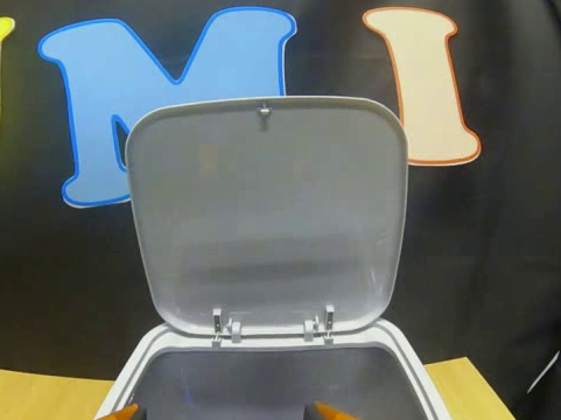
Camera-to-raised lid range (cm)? 25.7
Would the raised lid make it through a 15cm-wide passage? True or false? False
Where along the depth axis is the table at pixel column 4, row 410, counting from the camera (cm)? 50.0
